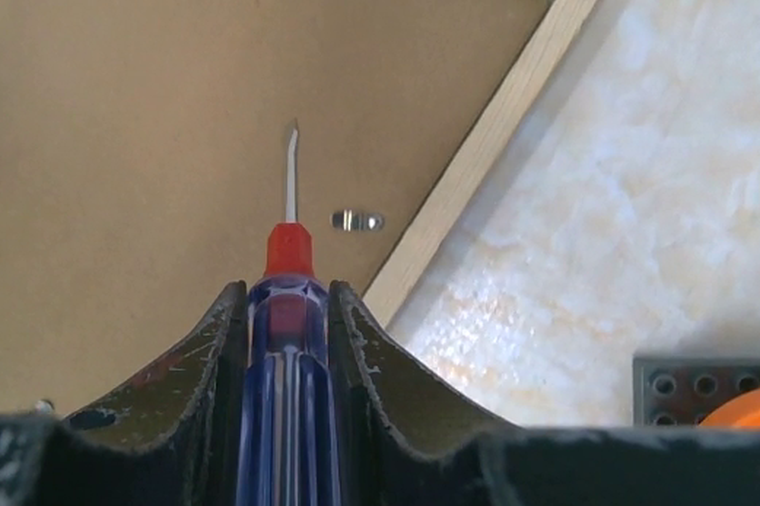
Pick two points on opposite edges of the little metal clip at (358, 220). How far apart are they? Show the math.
Physical size: about 2.4 cm
Endpoints: (330, 220), (384, 220)
Size in the image = 384 - 330 = 54 px
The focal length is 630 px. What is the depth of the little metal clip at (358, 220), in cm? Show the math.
Depth = focal length * physical size / size in the image = 630 * 2.4 / 54 = 28.0 cm
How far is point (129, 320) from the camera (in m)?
0.29
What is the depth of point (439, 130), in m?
0.27
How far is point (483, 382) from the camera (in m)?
0.28
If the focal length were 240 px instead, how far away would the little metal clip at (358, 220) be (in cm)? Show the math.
Depth = focal length * physical size / size in the image = 240 * 2.4 / 54 = 10.7 cm
